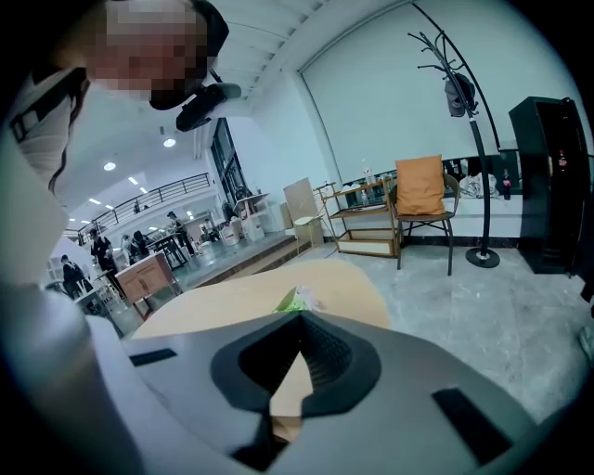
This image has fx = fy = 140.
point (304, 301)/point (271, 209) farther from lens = point (271, 209)
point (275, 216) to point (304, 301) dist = 243 cm
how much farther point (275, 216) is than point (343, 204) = 81 cm
